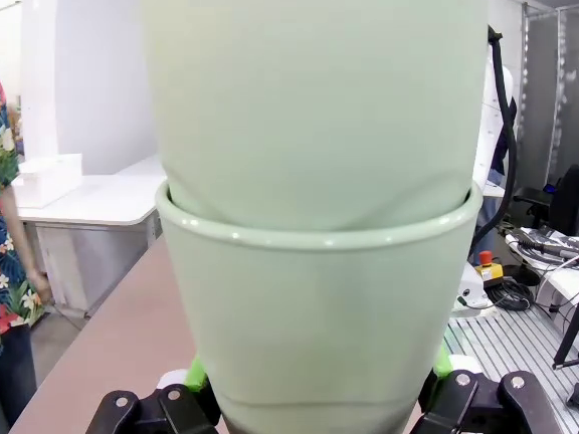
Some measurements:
**i need the depth for the point at (263, 163)**
60 mm

**depth from camera for the point at (115, 56)**
2158 mm

**distance from camera to the point at (538, 89)?**
3269 mm

**Depth check: is the point at (532, 6) in front of the point at (67, 356) from the camera's point of view?**
no

